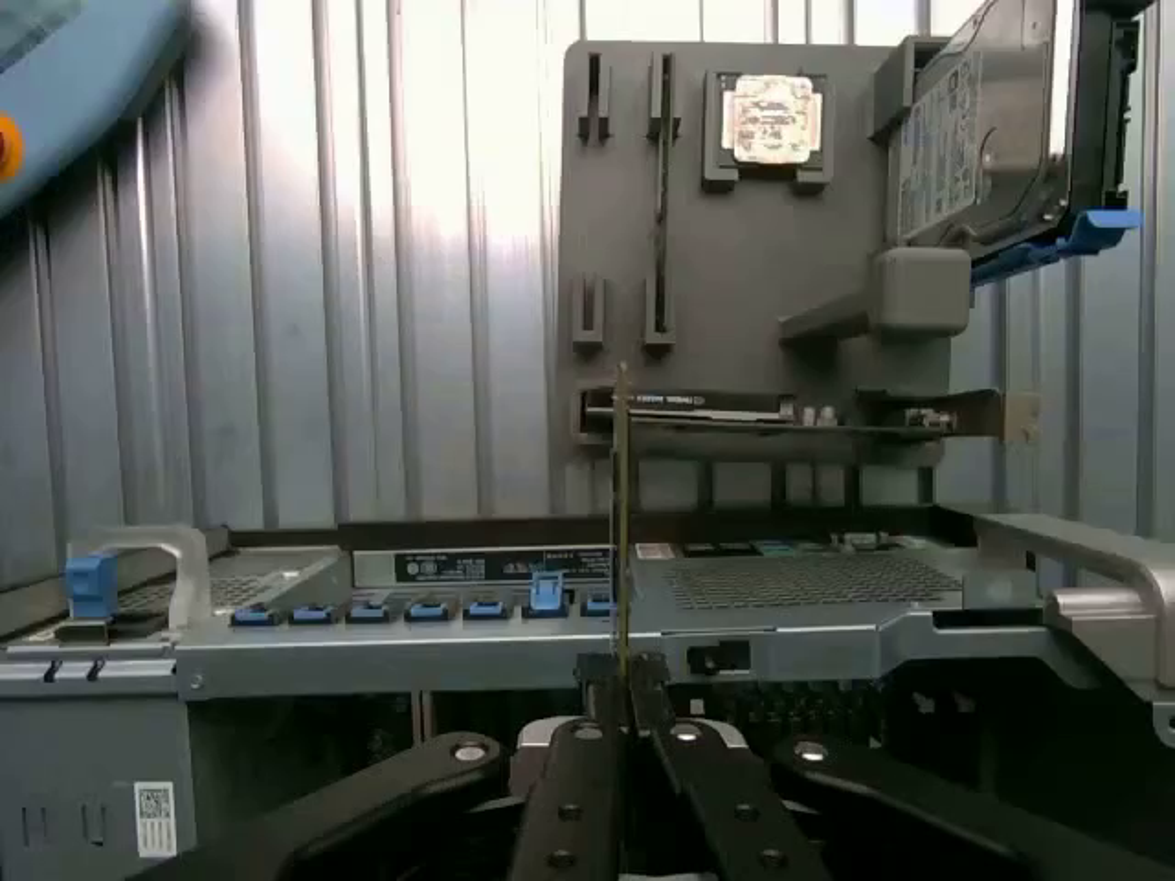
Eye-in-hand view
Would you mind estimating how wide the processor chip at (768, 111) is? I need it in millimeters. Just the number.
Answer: 48
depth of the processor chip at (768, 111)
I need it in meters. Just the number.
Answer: 0.362
